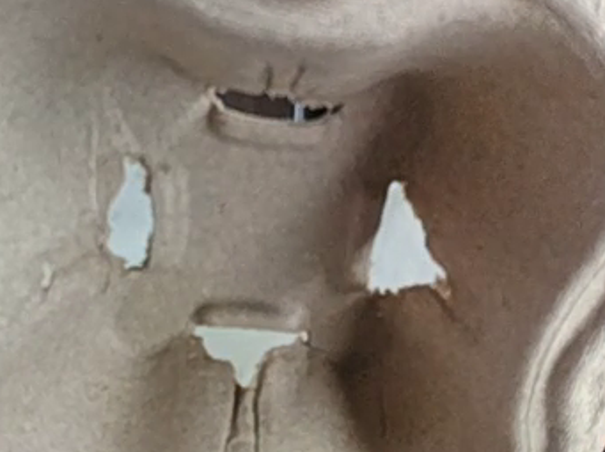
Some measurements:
(1) how far the surface at 556,394 from the surface at 380,66
I need it in centimetres.
Solution: 5.0
(2) In terms of distance to the camera, which is greater: the surface at 499,215 or the surface at 385,6?
Solution: surface at 499,215
(3) If I'm looking through this camera, how far away is the surface at 13,387 (centimetres)?
Solution: 7.8
(4) Find the depth of the surface at 380,66. I need it in centimetres.
Solution: 6.4
